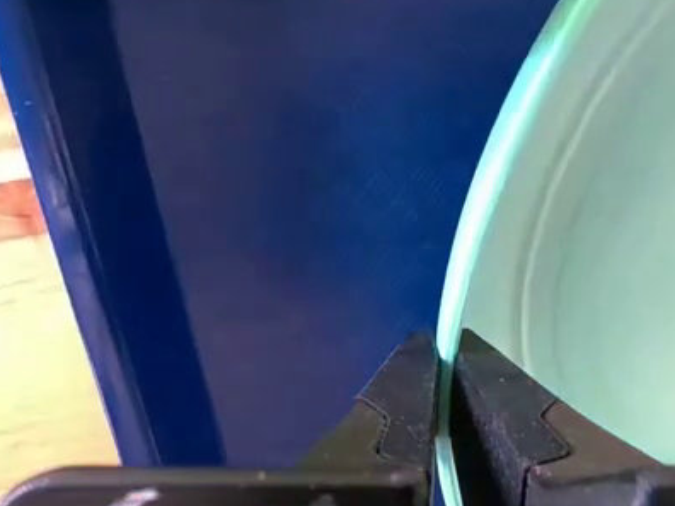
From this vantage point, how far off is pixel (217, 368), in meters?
0.173 m

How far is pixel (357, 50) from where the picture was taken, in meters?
0.155 m

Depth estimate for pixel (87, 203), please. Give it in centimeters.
15.5 cm

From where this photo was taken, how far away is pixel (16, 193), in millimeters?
160 mm

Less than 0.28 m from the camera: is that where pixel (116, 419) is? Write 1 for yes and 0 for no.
1

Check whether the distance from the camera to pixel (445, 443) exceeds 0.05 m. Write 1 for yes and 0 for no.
1

